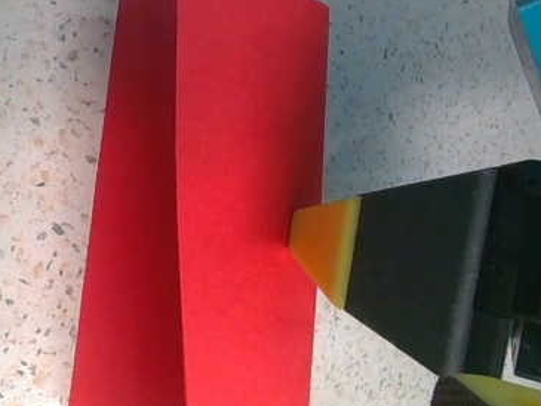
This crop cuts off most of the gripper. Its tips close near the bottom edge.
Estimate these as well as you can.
[request] How far is the red paper located at 197,300 from me, looking through this camera?
a) 192 mm
b) 369 mm
[reply] a)
[request] Verify: TCP axis passes within 20 mm of the red paper located at 197,300.
a) Yes
b) No
[reply] b)
